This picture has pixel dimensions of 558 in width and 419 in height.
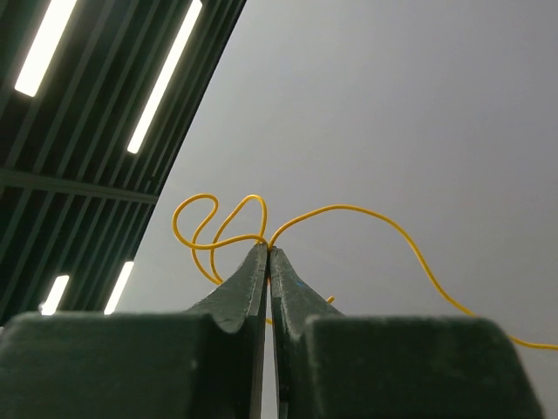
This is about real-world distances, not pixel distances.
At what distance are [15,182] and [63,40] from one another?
83.2 cm

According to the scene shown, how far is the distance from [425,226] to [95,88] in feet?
7.132

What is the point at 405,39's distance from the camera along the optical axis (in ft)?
2.321

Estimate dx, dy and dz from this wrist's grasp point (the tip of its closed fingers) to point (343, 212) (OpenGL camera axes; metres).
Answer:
(0.150, 0.018, -0.567)

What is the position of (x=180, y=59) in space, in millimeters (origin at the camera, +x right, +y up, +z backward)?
(-768, 1273, -2834)

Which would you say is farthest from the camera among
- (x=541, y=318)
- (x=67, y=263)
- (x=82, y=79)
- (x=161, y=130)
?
(x=161, y=130)

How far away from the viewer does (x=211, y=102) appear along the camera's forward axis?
77.7 centimetres

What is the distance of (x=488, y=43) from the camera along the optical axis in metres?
0.680

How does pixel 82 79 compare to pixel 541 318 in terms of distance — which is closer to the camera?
pixel 541 318

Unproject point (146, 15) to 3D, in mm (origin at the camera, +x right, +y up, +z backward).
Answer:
(-876, 1370, -2351)

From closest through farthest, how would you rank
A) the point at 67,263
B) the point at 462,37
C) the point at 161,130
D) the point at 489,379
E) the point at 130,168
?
the point at 489,379 → the point at 462,37 → the point at 67,263 → the point at 130,168 → the point at 161,130

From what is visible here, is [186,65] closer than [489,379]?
No

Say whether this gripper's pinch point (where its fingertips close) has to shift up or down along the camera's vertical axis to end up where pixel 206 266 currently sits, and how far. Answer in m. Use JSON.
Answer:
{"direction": "down", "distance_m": 0.103}

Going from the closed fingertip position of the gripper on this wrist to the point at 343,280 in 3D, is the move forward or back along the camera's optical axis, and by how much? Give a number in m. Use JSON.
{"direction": "forward", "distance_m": 0.563}

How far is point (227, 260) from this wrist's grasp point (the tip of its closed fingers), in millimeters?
622

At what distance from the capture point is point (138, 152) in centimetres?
262.3

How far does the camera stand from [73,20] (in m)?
1.929

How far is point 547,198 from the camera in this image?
2.137 ft

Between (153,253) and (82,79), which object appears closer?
(153,253)

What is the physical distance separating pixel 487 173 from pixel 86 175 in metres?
2.396

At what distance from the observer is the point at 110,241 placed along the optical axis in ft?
8.520

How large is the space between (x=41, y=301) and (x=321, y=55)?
2.320 metres

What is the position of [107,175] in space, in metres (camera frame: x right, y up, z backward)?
(-1.185, 0.271, -2.452)

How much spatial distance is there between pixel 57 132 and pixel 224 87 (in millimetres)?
1782

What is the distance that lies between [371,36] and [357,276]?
0.506 m

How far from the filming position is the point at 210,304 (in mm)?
83

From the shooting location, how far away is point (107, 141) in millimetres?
2394
